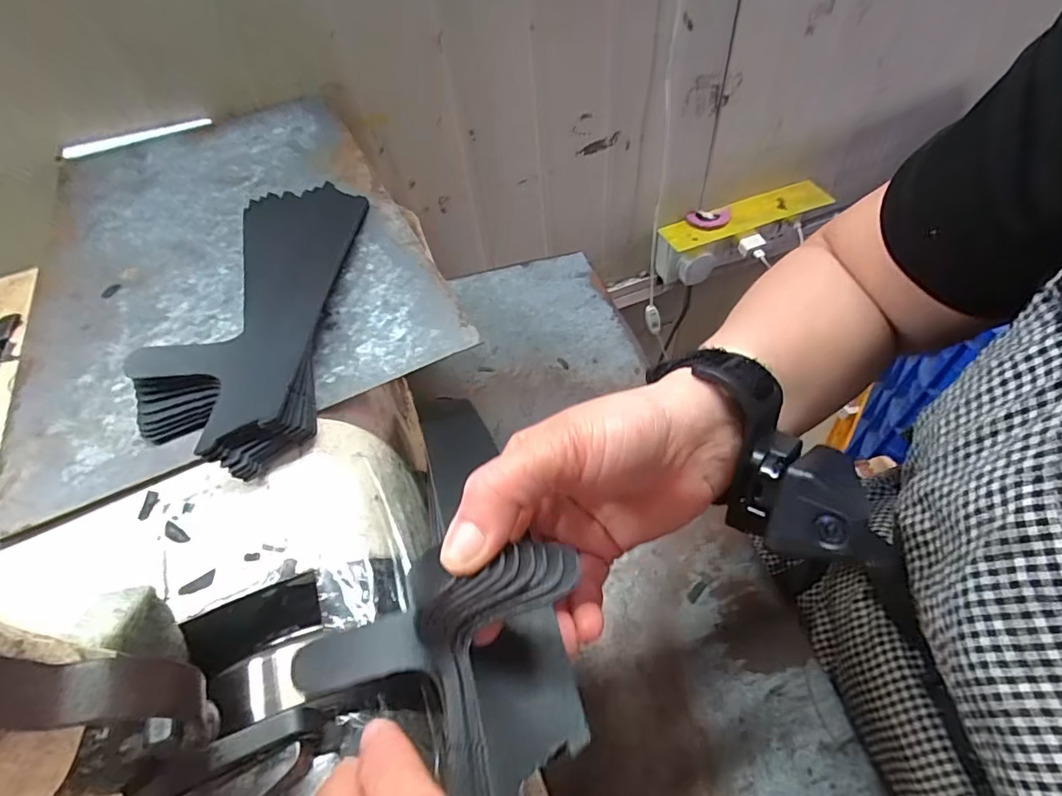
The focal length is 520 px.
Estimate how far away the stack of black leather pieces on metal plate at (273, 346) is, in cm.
31.1
